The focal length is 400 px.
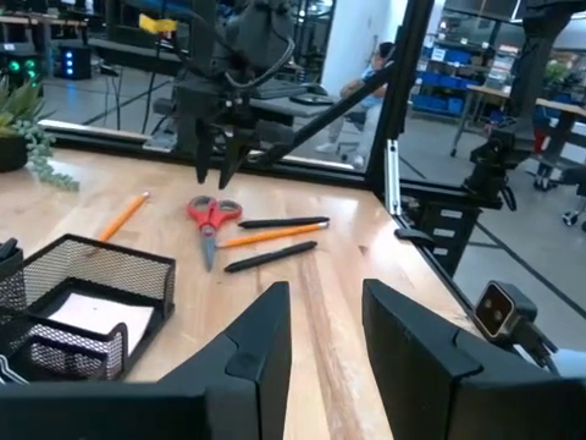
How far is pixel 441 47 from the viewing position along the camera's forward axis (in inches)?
197.76

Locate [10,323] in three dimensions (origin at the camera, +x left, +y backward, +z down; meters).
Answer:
(0.162, -0.221, 0.059)

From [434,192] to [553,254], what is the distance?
2.632 meters

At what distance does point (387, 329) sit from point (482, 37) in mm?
5824

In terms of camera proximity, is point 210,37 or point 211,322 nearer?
point 211,322

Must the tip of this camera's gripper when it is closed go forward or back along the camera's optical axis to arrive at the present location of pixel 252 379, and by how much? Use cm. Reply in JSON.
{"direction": "back", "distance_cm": 5.2}

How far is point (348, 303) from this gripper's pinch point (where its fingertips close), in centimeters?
30.6

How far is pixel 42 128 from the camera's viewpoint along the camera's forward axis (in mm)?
565

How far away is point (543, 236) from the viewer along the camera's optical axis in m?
3.169

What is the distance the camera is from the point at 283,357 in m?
0.084

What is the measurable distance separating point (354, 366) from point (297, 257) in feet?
0.570

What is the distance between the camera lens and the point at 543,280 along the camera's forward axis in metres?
2.433

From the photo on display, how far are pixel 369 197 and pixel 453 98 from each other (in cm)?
501.3

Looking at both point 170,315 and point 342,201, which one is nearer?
point 170,315

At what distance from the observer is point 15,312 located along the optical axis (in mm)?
222

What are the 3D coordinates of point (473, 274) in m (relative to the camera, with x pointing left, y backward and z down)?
(-1.057, -2.329, 0.320)

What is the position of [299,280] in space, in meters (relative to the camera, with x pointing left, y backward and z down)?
(-0.007, -0.427, 0.065)

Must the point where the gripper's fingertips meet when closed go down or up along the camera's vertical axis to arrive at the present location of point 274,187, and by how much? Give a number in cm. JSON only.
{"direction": "up", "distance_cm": 7.6}

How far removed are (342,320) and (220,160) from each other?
0.430m

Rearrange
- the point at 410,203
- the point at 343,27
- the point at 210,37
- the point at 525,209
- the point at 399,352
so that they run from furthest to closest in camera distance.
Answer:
the point at 343,27 > the point at 525,209 > the point at 410,203 > the point at 210,37 > the point at 399,352

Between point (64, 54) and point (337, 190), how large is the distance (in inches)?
191.99

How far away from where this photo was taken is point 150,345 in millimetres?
301

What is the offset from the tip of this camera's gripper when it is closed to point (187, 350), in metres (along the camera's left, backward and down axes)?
(0.090, -0.195, 0.081)

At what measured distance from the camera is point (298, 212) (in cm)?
60.4

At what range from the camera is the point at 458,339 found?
0.070 metres

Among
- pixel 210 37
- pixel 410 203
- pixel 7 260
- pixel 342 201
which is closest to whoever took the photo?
pixel 7 260
